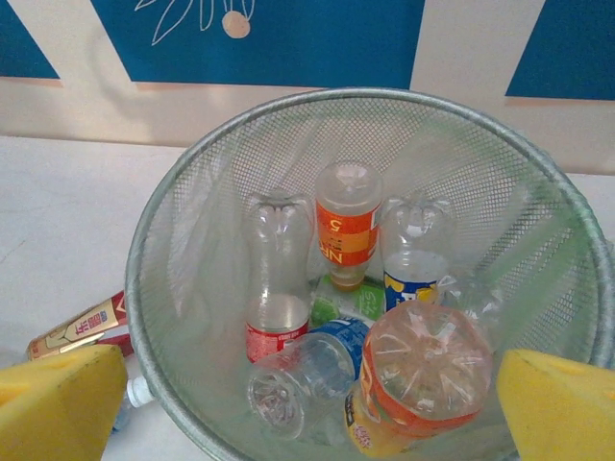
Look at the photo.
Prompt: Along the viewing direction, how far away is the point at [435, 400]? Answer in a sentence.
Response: The point at [435, 400] sits 17.4 centimetres from the camera.

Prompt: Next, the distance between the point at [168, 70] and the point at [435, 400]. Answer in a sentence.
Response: The distance of the point at [168, 70] from the point at [435, 400] is about 55.4 centimetres.

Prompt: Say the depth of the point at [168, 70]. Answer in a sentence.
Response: Seen from the camera, the point at [168, 70] lies at a depth of 55.0 centimetres.

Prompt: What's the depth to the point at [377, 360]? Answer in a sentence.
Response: The depth of the point at [377, 360] is 18.6 centimetres.

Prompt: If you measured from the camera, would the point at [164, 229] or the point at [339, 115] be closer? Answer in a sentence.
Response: Out of the point at [164, 229] and the point at [339, 115], closest to the camera is the point at [164, 229].

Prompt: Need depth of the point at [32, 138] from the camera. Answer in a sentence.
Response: Seen from the camera, the point at [32, 138] lies at a depth of 71.8 centimetres.

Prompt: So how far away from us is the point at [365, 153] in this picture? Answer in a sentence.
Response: The point at [365, 153] lies at roughly 32.0 centimetres from the camera.

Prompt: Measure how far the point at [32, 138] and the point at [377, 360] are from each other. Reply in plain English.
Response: Straight-line distance, the point at [32, 138] to the point at [377, 360]: 81.0 centimetres.

